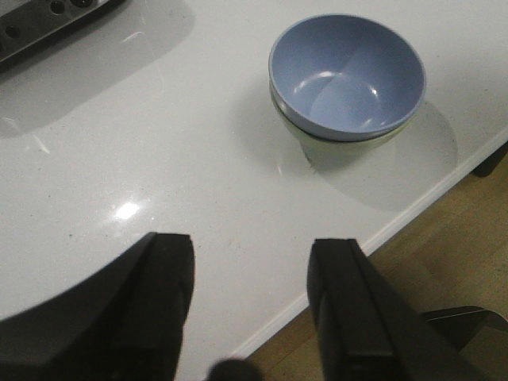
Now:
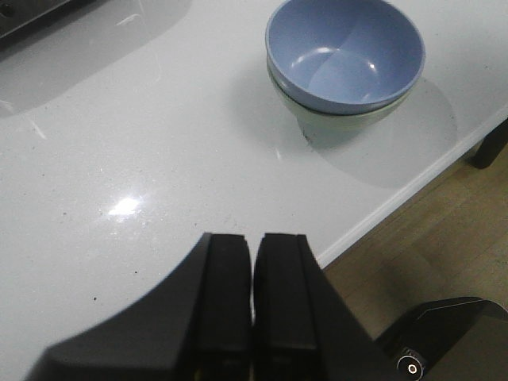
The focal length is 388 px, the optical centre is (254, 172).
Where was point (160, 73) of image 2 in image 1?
[164, 93]
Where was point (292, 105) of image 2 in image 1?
[295, 131]
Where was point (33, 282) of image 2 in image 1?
hidden
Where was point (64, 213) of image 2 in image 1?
[70, 235]
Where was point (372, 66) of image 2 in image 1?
[374, 91]
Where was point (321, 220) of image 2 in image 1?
hidden
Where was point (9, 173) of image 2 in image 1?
[15, 193]
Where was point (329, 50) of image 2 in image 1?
[330, 74]
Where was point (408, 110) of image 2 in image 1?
[409, 133]
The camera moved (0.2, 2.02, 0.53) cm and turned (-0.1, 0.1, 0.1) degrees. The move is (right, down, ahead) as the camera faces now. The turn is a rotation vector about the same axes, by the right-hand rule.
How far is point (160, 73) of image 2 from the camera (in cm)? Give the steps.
In image 1: (164, 93)
Lens distortion: small
Without the rotation = (164, 93) rotated by (0.1, -0.1, -0.1) degrees = (163, 92)
Shift in y = 92 - 73 = 19 px
Pixels from centre = 92 - 172 = -80 px
Depth = (focal length × move down - pixels from centre × move ahead) / shift = (388 × 2.02 - (-80) × 0.53) / 19 = (783.76 - (-42.4)) / 19 = 826.16 / 19 = 43.5 cm
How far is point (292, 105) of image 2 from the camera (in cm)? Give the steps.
In image 1: (295, 131)
Lens distortion: small
Without the rotation = (295, 131) rotated by (0.1, -0.1, -0.1) degrees = (294, 130)
Shift in y = 130 - 105 = 25 px
Pixels from centre = 130 - 172 = -42 px
Depth = (focal length × move down - pixels from centre × move ahead) / shift = (388 × 2.02 - (-42) × 0.53) / 25 = (783.76 - (-22.26)) / 25 = 806.02 / 25 = 32.2 cm
